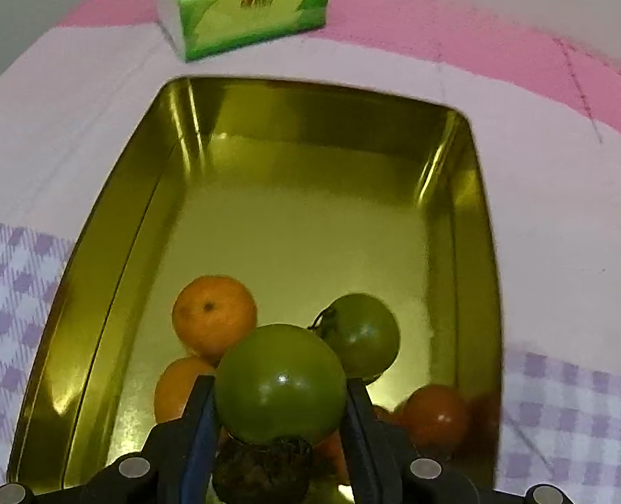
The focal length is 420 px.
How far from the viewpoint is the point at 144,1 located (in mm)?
378

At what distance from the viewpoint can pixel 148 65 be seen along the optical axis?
307mm

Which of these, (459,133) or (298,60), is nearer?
(459,133)

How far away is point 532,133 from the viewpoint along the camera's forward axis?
0.942ft

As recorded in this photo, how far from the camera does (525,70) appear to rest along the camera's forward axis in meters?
0.337

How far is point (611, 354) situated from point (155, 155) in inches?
11.31

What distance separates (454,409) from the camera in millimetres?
152

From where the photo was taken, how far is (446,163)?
0.779ft

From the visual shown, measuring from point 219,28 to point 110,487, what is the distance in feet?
1.060

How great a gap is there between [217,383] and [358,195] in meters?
0.159

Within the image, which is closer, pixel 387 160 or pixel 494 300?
pixel 494 300

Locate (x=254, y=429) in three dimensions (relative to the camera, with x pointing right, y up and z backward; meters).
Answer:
(-0.013, -0.044, -0.096)

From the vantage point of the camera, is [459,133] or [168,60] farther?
[168,60]

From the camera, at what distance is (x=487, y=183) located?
0.255 meters

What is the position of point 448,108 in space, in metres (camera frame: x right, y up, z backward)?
(0.077, 0.080, -0.215)

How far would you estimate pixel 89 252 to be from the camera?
166 millimetres

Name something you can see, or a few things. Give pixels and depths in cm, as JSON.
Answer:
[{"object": "gold tin", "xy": [453, 199], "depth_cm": 22.6}]

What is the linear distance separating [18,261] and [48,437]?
0.119m
